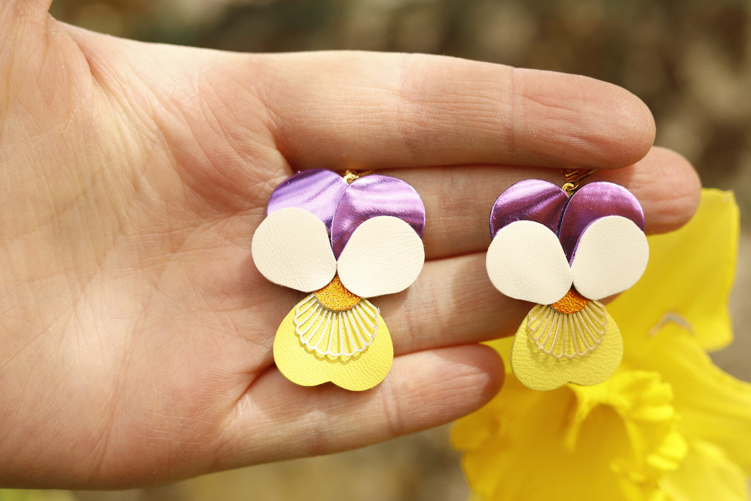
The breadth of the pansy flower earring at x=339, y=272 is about 3 cm.
